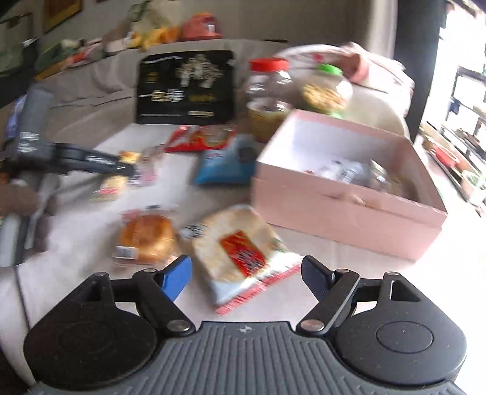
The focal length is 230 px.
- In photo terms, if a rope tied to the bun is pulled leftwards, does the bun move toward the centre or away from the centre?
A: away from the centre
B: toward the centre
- A
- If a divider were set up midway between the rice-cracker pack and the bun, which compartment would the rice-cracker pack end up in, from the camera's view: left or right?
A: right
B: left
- A
